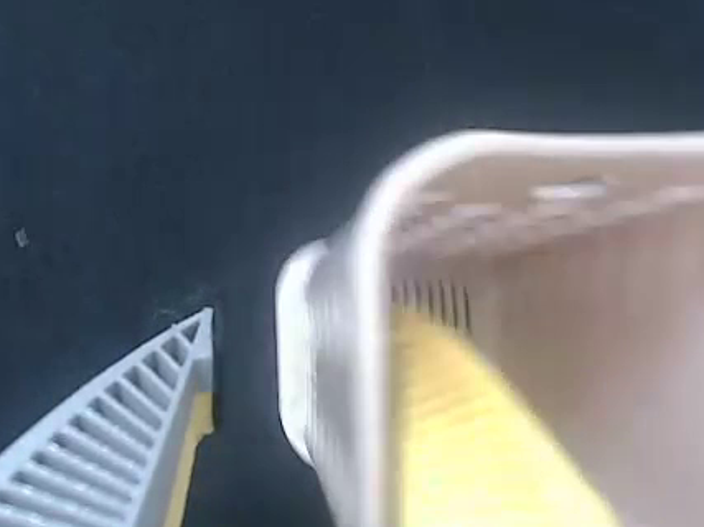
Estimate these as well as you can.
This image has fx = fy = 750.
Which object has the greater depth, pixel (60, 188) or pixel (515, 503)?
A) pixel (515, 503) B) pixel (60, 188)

B

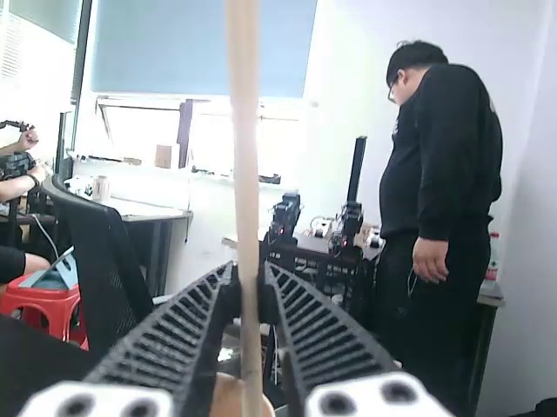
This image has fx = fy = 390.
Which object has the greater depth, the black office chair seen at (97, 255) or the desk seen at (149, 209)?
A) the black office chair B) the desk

B

